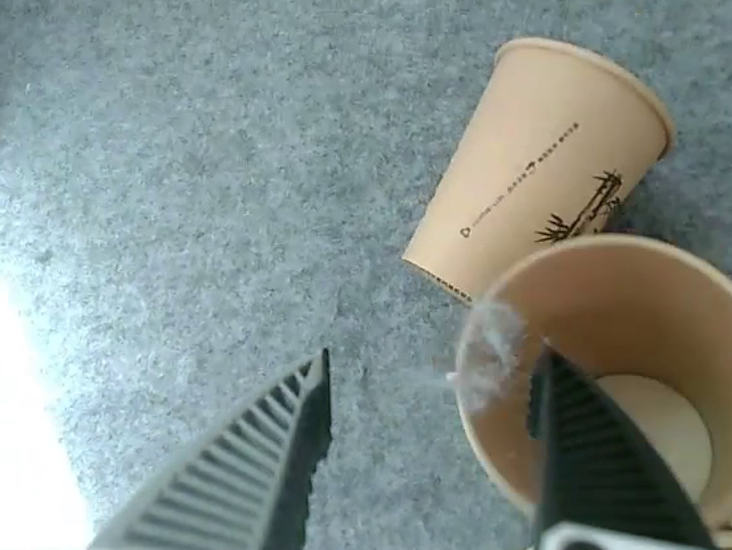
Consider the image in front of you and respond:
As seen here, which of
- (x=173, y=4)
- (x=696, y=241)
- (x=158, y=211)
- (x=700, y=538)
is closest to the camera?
(x=700, y=538)

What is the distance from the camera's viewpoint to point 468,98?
0.937 ft

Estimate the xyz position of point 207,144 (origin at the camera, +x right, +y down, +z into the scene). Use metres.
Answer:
(-0.083, -0.068, 0.315)

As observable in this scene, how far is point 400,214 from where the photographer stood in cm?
27.7

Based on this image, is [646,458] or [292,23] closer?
[646,458]

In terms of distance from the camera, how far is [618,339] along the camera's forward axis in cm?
20.6

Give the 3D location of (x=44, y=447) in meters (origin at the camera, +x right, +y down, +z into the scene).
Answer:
(-0.151, 0.081, 0.288)

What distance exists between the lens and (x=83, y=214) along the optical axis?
32.2 cm

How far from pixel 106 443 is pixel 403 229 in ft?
0.552

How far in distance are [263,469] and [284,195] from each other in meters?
0.213

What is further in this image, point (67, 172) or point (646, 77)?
point (67, 172)

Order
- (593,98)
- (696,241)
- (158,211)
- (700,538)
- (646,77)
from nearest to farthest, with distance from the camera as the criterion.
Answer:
(700,538) → (593,98) → (696,241) → (646,77) → (158,211)

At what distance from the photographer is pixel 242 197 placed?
0.987 feet

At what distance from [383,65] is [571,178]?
0.459 ft

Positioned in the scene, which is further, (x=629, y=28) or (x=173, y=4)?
(x=173, y=4)

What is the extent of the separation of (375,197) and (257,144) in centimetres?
7.2

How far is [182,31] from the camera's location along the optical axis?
1.123 ft

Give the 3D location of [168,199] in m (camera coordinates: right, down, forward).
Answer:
(-0.102, -0.039, 0.312)

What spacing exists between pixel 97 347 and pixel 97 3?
21.3 centimetres

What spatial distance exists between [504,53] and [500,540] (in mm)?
184

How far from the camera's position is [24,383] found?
0.985 ft

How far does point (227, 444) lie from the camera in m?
0.100

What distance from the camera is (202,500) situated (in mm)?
89
